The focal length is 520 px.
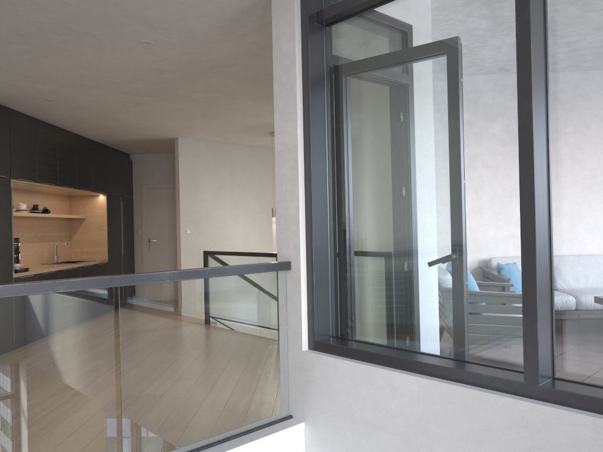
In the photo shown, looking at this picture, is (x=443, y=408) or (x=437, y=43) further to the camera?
(x=437, y=43)

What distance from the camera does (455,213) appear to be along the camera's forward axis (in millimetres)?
2413

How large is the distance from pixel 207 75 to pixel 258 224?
4.41 m

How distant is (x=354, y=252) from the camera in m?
2.86

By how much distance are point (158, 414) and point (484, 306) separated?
5.16 feet

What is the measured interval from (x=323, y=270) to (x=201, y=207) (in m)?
5.53

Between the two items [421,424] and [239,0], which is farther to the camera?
[239,0]

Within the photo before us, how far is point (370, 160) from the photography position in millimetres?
2775

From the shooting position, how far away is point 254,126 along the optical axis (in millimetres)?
7190

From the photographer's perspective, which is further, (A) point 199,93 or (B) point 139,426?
(A) point 199,93

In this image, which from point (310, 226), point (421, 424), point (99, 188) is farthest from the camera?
point (99, 188)

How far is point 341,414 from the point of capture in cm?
272

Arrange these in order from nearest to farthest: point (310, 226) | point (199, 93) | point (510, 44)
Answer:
1. point (510, 44)
2. point (310, 226)
3. point (199, 93)

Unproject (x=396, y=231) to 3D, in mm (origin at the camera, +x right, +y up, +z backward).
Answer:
(481, -25, -2660)

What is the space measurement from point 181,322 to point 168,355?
0.16 meters

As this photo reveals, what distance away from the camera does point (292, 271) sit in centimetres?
298

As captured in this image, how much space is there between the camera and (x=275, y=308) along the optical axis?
2.93 meters

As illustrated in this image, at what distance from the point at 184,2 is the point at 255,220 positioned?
5.86 m

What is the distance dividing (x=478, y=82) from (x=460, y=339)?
3.83 ft

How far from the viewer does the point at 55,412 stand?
2121mm

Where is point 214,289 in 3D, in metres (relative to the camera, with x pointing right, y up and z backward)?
(-0.44, -0.32, -2.66)

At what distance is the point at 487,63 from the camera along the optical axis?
7.51 feet

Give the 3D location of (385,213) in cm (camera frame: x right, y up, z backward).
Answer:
(43, 7, -271)
